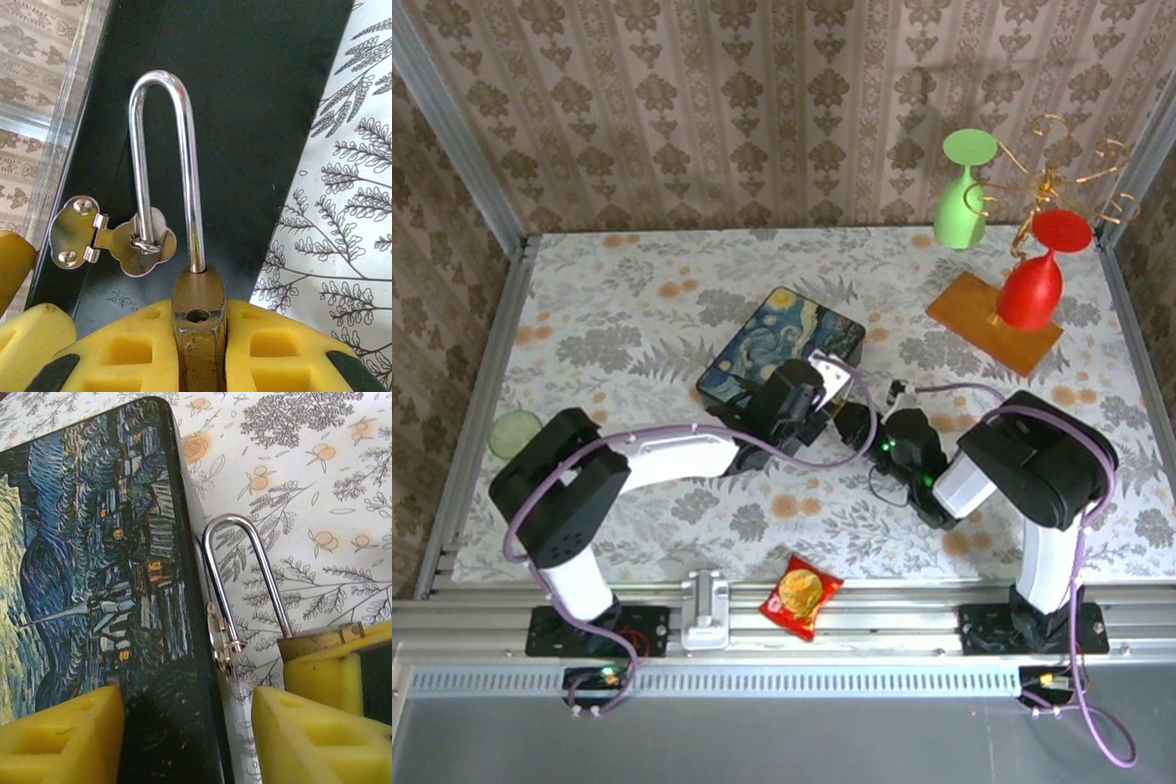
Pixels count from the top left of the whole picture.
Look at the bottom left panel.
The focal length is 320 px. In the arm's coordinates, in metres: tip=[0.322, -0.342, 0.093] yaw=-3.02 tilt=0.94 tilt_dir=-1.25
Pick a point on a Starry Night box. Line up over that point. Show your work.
Starry Night box: pixel (24, 556)
Going straight down, the gripper lands at: (187, 705)
Gap right in the image ≈ -0.068 m
Gap up in the image ≈ 0.062 m
Image right, in the arm's axes = (cos(yaw), sin(yaw)) = (cos(-3.02), sin(-3.02)) = (-0.993, -0.121)
Image up, in the arm's axes = (-sin(yaw), cos(yaw)) = (0.121, -0.993)
Move = gap right × image right + gap up × image up = -0.068 × (-0.993, -0.121) + 0.062 × (0.121, -0.993) = (0.075, -0.053) m
New position = tip + move = (0.322, -0.342) + (0.075, -0.053) = (0.397, -0.395) m
Length of the move = √(0.075² + (-0.053)²) = 0.092 m
Already lined up (within 0.02 m)? 0.092 ≥ 0.02, so no
